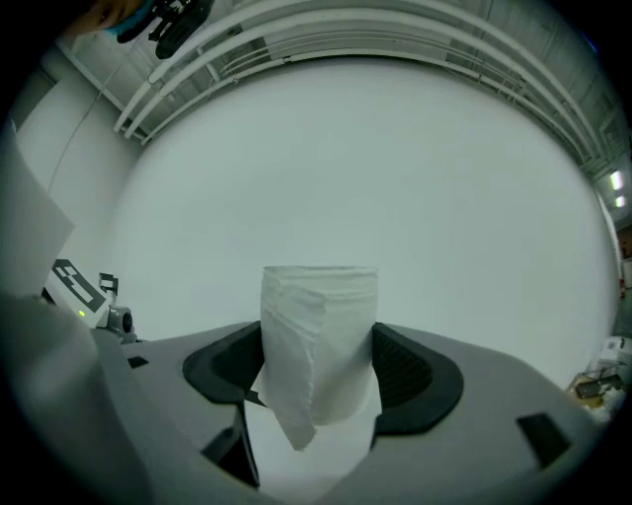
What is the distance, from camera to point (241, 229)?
1.008ft

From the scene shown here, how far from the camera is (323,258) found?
0.859ft

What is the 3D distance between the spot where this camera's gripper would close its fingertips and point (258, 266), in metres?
0.21

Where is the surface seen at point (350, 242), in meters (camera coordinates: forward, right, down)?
(0.260, 0.058, -0.016)

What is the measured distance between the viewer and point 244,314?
0.26m

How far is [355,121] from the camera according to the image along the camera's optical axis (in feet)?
1.10

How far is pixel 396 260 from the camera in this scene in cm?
23.9

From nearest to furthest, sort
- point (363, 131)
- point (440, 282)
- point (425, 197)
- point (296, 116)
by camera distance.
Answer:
point (440, 282), point (425, 197), point (363, 131), point (296, 116)

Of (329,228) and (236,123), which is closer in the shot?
(329,228)

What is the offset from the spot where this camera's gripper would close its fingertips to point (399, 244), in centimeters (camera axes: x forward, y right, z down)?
(13.7, 15.2, -6.5)

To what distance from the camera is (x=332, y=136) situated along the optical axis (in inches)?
13.06

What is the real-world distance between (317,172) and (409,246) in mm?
244

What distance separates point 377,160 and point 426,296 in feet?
0.97

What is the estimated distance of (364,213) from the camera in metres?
0.27

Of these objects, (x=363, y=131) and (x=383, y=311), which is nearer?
(x=383, y=311)

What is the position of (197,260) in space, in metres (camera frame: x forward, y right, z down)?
(0.313, -0.301, 0.025)

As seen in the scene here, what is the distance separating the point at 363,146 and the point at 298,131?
7.65 inches

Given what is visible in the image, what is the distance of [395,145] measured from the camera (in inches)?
11.66

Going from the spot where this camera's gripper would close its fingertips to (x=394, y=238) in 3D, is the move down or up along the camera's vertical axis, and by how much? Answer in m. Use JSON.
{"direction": "up", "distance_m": 0.076}

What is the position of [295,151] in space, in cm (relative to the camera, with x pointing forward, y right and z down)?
(33.7, -5.5, -25.5)

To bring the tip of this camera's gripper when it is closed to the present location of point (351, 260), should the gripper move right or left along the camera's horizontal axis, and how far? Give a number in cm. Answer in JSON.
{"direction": "right", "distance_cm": 6.5}

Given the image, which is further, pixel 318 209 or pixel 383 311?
pixel 318 209

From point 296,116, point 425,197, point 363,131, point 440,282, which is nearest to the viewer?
point 440,282

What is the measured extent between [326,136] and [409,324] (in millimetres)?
462

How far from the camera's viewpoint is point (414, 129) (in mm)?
302

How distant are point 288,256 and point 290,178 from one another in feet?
0.60

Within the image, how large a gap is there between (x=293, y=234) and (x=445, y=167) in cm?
39.1
